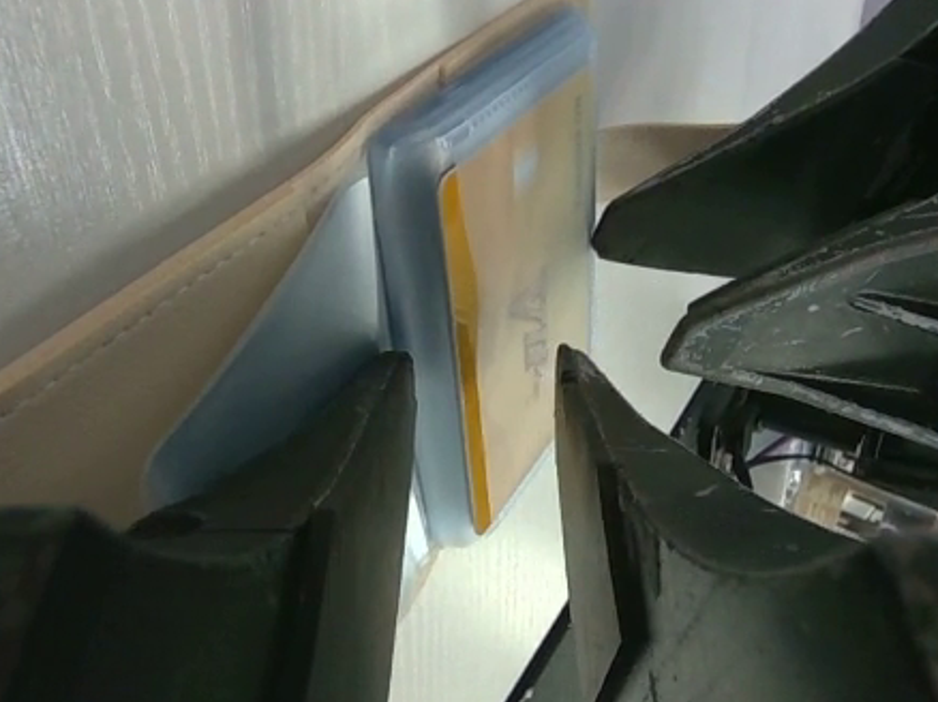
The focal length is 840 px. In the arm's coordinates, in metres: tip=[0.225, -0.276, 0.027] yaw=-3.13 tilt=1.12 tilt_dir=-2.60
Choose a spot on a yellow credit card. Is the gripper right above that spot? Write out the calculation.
Yellow credit card: at (519, 200)
Going straight down, the gripper lands at: (458, 365)
Error right in the picture: about 0.021 m
Error up in the picture: about 0.026 m
Picture right, in the arm's axes = (cos(yaw), sin(yaw)) = (cos(-3.13), sin(-3.13)) = (-1.000, -0.012)
Picture up, in the arm's axes = (-sin(yaw), cos(yaw)) = (0.012, -1.000)
Move = error right * picture right + error up * picture up = 0.021 * (-1.000, -0.012) + 0.026 * (0.012, -1.000) = (-0.021, -0.026) m
Goal = tip + move = (0.225, -0.276) + (-0.021, -0.026) = (0.204, -0.302) m
Distance to move = sqrt((-0.021)^2 + (-0.026)^2) = 0.033 m
Lined up (within 0.02 m)? 0.033 >= 0.02, so no
